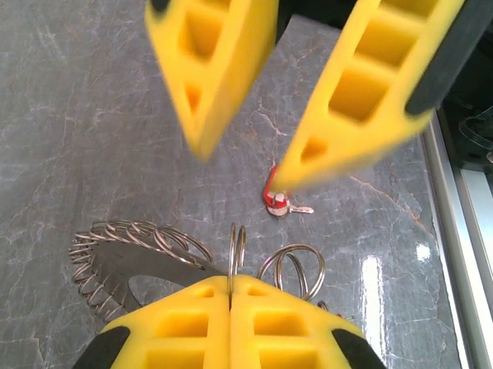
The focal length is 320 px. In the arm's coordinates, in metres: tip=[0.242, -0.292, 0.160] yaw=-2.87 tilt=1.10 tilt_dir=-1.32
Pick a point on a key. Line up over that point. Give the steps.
Key: at (281, 203)
Where the gripper would land: (224, 361)
Offset right in the image ≈ 0.048 m
Offset up in the image ≈ 0.119 m
Image right, in the arm's axes = (cos(yaw), sin(yaw)) = (cos(-2.87), sin(-2.87)) = (-0.963, -0.268)
Image up, in the arm's axes = (-sin(yaw), cos(yaw)) = (0.268, -0.963)
Move = offset right × image right + offset up × image up = 0.048 × (-0.963, -0.268) + 0.119 × (0.268, -0.963) = (-0.014, -0.127) m
Target = tip + move = (0.242, -0.292) + (-0.014, -0.127) = (0.228, -0.419) m
Distance to move = √((-0.014)² + (-0.127)²) = 0.128 m
Lined up before moving (within 0.02 m)? 0.128 ≥ 0.02, so no
